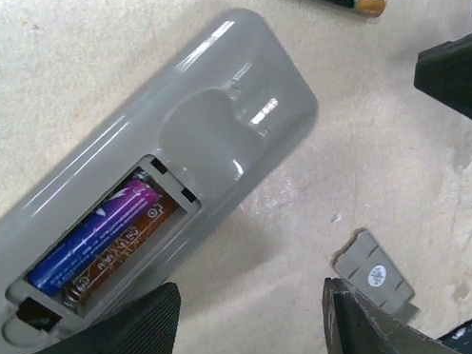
Input: how long is the purple battery
Output: That's around 4.3 centimeters.
